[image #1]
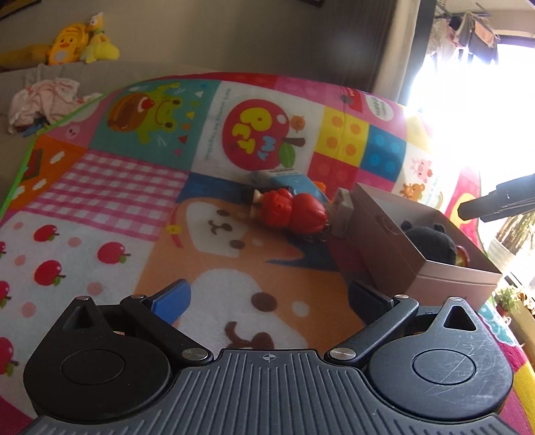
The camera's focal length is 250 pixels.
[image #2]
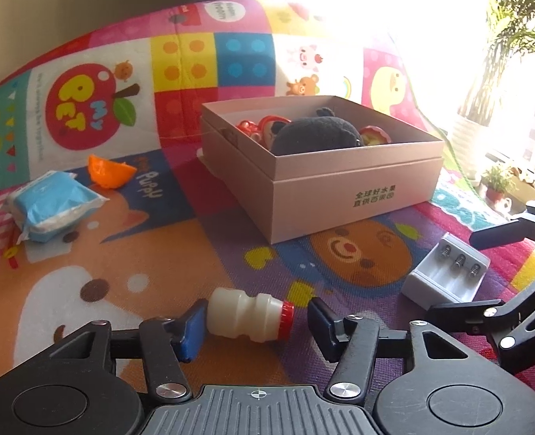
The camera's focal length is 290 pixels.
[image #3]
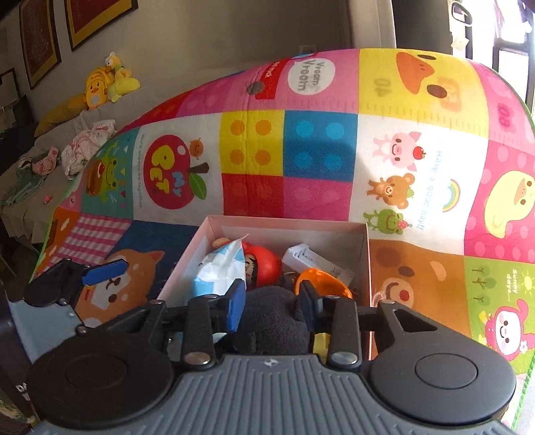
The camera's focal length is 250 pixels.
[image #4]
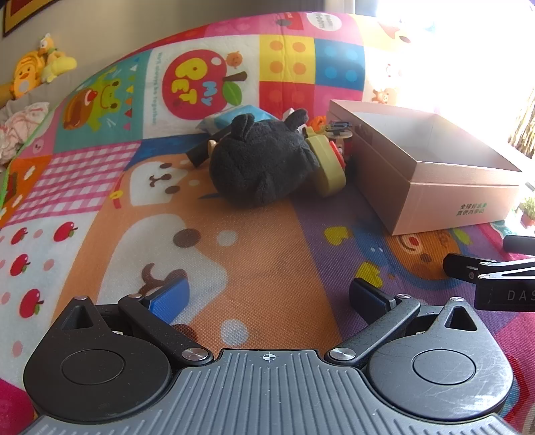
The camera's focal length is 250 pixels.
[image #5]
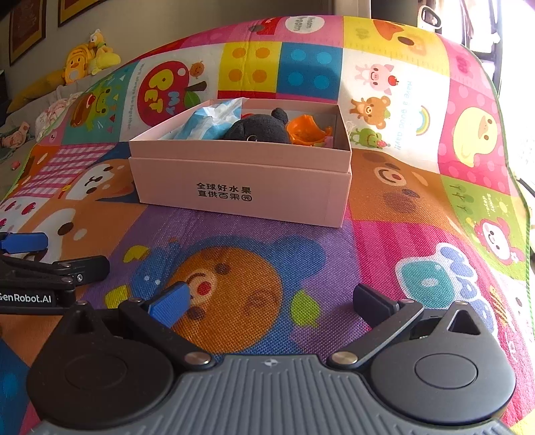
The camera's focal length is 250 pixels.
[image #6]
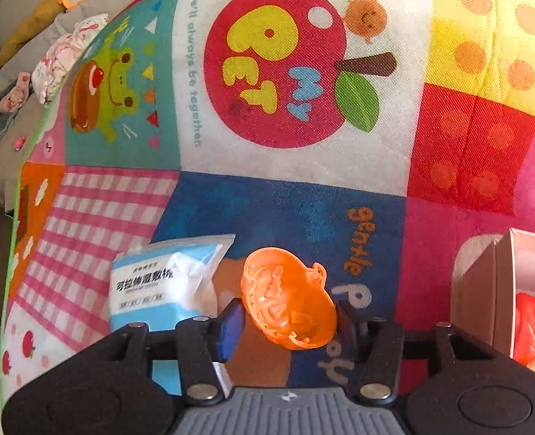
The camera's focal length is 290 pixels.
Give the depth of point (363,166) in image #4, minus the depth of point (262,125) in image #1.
-0.184 metres
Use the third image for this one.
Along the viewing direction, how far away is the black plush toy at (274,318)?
roughly 0.191 metres
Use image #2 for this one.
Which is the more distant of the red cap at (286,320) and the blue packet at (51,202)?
the blue packet
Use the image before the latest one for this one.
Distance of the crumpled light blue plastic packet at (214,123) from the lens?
roughly 0.220 metres
